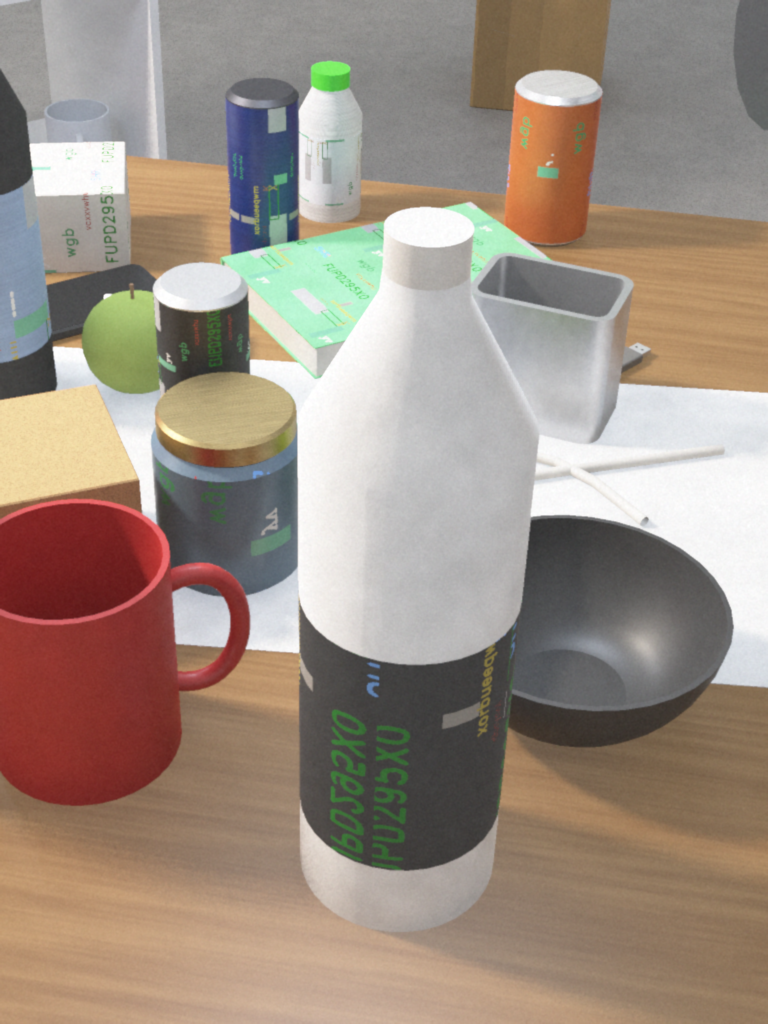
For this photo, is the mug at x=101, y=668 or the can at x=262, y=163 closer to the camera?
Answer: the mug
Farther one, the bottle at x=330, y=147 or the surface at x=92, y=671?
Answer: the bottle at x=330, y=147
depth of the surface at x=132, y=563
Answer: 720 millimeters
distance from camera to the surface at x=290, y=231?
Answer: 1128 millimeters
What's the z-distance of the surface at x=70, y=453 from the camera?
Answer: 785 millimeters
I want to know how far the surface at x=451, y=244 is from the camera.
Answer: 490 millimeters
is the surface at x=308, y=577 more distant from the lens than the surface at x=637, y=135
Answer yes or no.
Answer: no
